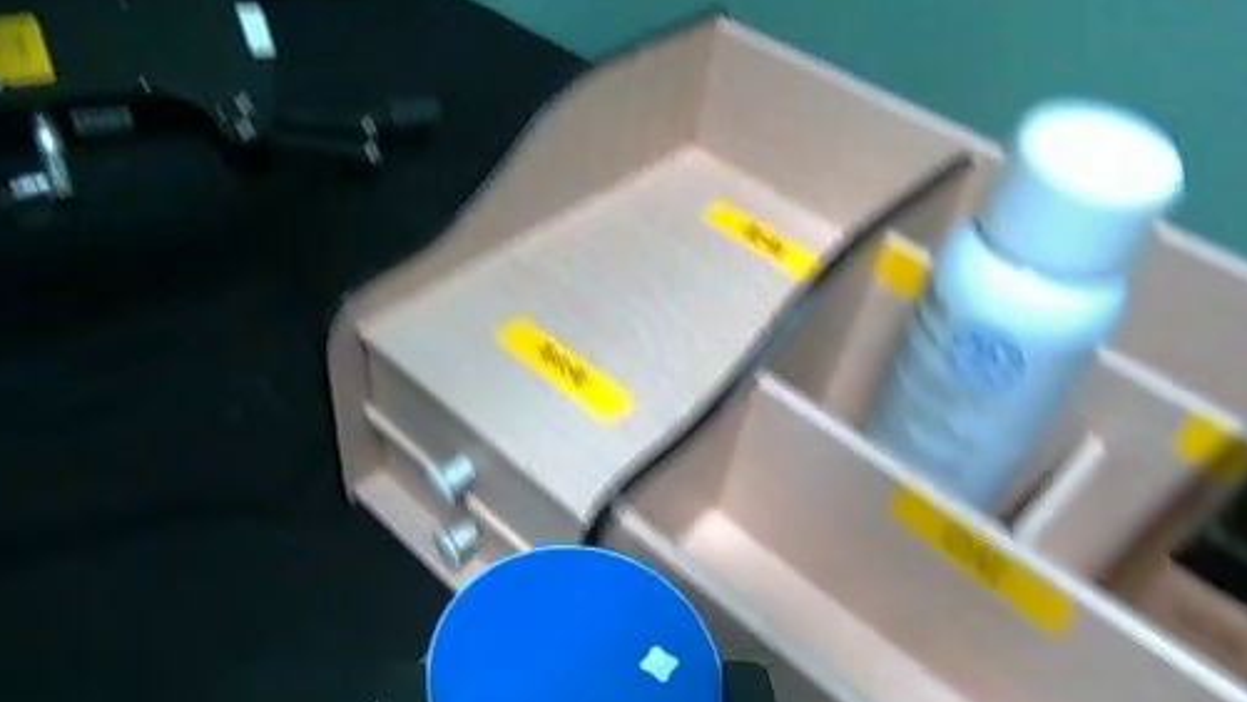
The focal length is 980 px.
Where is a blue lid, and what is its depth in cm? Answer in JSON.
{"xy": [571, 665], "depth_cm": 15.4}
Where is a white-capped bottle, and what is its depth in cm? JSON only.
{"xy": [1019, 304], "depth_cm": 22.2}
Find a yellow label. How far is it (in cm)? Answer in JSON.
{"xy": [571, 372], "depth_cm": 30.6}
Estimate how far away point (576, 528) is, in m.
0.28
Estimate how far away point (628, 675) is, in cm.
15.3
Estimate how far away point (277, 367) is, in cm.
41.3
